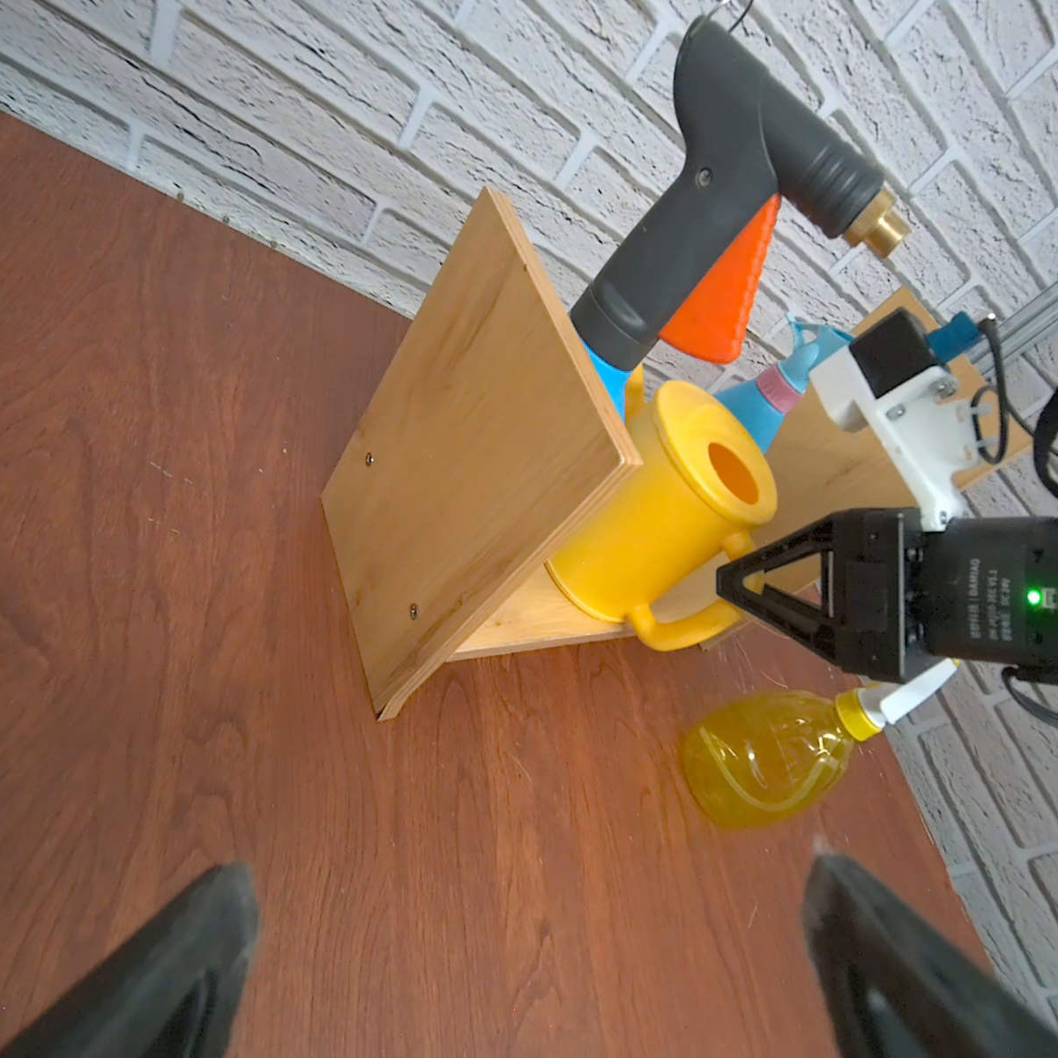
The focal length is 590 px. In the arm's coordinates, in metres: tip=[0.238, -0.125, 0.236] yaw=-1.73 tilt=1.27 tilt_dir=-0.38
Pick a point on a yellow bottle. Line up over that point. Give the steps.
Yellow bottle: pixel (765, 761)
Spot straight below the gripper: (205, 1019)
Gap right in the picture ≈ 0.316 m
Gap up in the picture ≈ 0.150 m
Picture right, in the arm's axes = (cos(yaw), sin(yaw)) = (cos(-1.73), sin(-1.73)) = (-0.159, -0.987)
Picture up, in the arm's axes = (-sin(yaw), cos(yaw)) = (0.987, -0.159)
Move = gap right * picture right + gap up * picture up = 0.316 * (-0.159, -0.987) + 0.150 * (0.987, -0.159) = (0.098, -0.336) m
Goal = tip + move = (0.238, -0.125) + (0.098, -0.336) = (0.336, -0.461) m
Distance to move = sqrt(0.098^2 + (-0.336)^2) = 0.350 m
Already lined up (within 0.02 m)? 0.350 >= 0.02, so no
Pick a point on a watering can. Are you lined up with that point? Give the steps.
Watering can: pixel (646, 540)
Spot straight below the gripper: (205, 1019)
Gap right in the picture ≈ 0.139 m
Gap up in the picture ≈ 0.204 m
Picture right, in the arm's axes = (cos(yaw), sin(yaw)) = (cos(-1.73), sin(-1.73)) = (-0.159, -0.987)
Picture up, in the arm's axes = (-sin(yaw), cos(yaw)) = (0.987, -0.159)
Move = gap right * picture right + gap up * picture up = 0.139 * (-0.159, -0.987) + 0.204 * (0.987, -0.159) = (0.179, -0.170) m
Goal = tip + move = (0.238, -0.125) + (0.179, -0.170) = (0.417, -0.295) m
Distance to move = sqrt(0.179^2 + (-0.170)^2) = 0.247 m
Lined up (within 0.02 m)? 0.247 >= 0.02, so no
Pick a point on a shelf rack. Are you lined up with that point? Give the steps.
Shelf rack: pixel (480, 439)
Spot straight below the gripper: (205, 1019)
Gap right in the picture ≈ 0.018 m
Gap up in the picture ≈ 0.185 m
Picture right, in the arm's axes = (cos(yaw), sin(yaw)) = (cos(-1.73), sin(-1.73)) = (-0.159, -0.987)
Picture up, in the arm's axes = (-sin(yaw), cos(yaw)) = (0.987, -0.159)
Move = gap right * picture right + gap up * picture up = 0.018 * (-0.159, -0.987) + 0.185 * (0.987, -0.159) = (0.180, -0.047) m
Goal = tip + move = (0.238, -0.125) + (0.180, -0.047) = (0.418, -0.172) m
Distance to move = sqrt(0.180^2 + (-0.047)^2) = 0.186 m
Lined up (within 0.02 m)? 0.186 >= 0.02, so no
